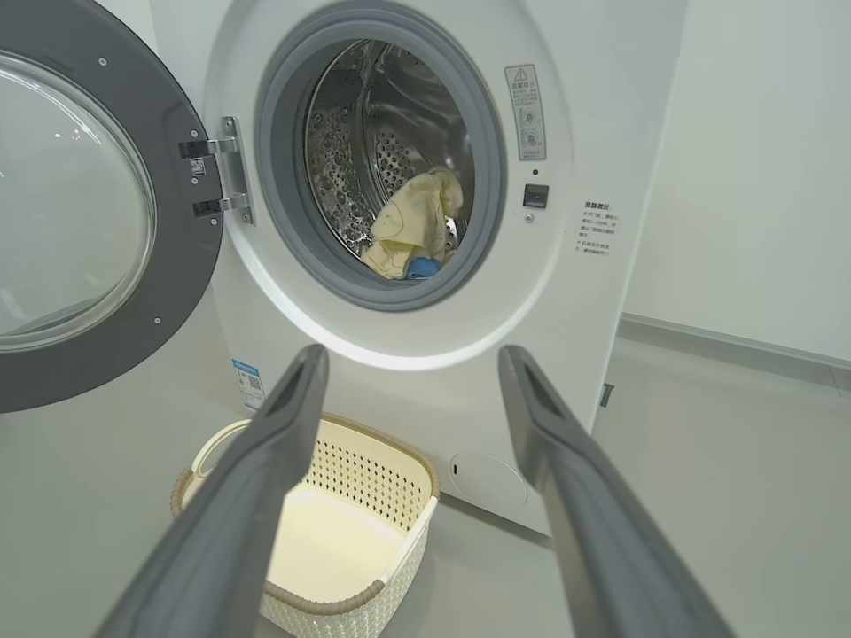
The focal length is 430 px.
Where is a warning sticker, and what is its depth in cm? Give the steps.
Pixel: (520, 73)
Edge pixels: (519, 66), (535, 158)
Span in pixels = sqrt((535 - 519)**2 + (158 - 66)**2) = 93 px
Real span ~ 7.4 cm
Distance from the camera = focal length * real span / span in pixels = 430 * 7.4 / 93 = 34.2 cm
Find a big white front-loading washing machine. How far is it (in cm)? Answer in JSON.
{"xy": [51, 167], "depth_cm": 40.3}
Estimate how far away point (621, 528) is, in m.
0.07
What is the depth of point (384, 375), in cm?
56.2
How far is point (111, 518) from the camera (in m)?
0.61
